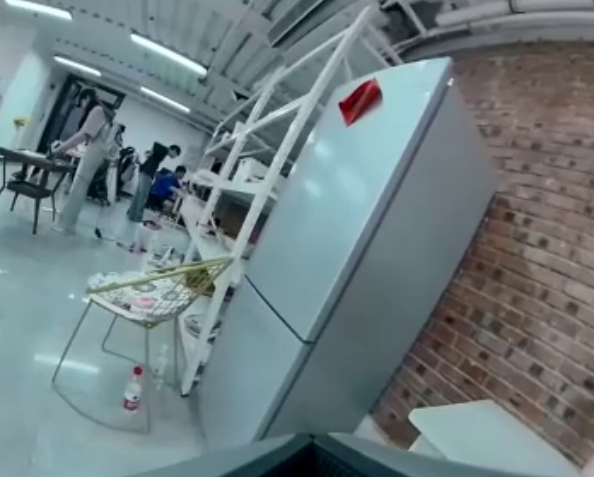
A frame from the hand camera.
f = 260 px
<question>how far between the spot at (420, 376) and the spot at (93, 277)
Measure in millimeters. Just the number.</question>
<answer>1303</answer>
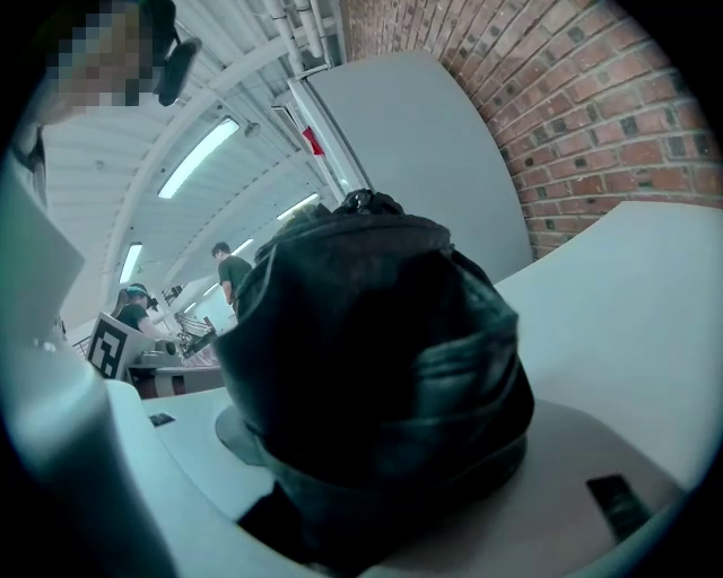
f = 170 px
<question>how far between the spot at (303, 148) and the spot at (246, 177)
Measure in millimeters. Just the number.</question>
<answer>1111</answer>
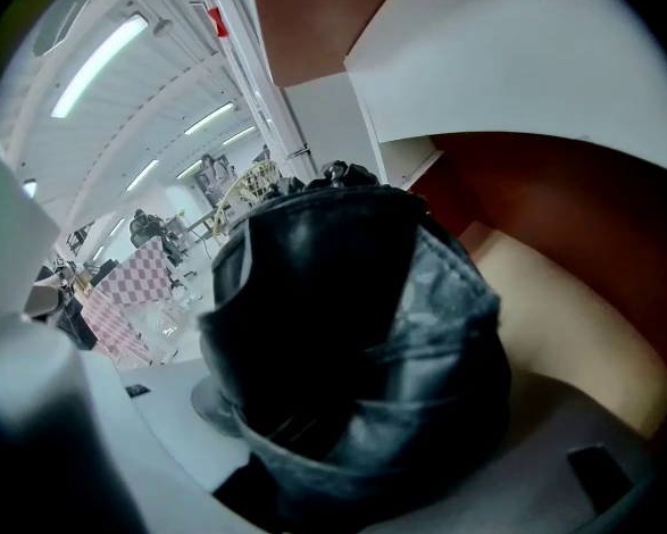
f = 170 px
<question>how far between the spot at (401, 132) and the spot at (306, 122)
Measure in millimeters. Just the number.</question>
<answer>399</answer>
